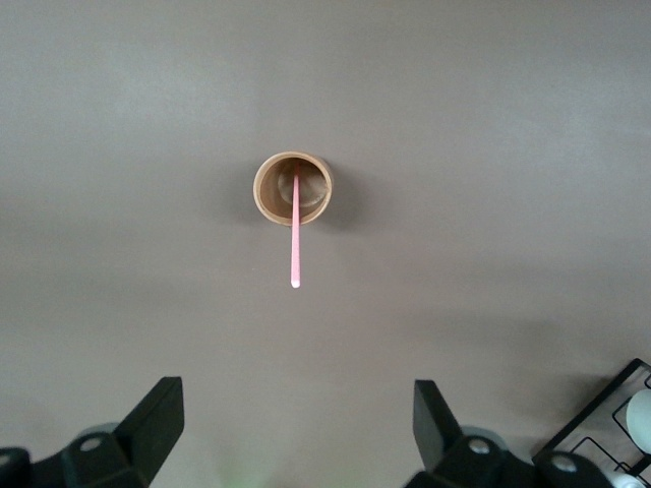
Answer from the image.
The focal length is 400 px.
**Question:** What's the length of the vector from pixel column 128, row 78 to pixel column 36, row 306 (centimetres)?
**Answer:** 37.5cm

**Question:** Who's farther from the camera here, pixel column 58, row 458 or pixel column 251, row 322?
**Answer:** pixel column 251, row 322

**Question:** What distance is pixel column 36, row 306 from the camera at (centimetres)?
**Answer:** 60.1cm

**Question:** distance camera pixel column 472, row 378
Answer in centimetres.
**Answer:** 58.9cm

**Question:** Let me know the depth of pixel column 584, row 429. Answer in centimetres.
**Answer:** 59.1cm

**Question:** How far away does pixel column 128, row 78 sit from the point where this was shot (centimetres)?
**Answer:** 52.1cm

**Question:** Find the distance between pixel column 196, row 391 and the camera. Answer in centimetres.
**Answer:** 61.8cm

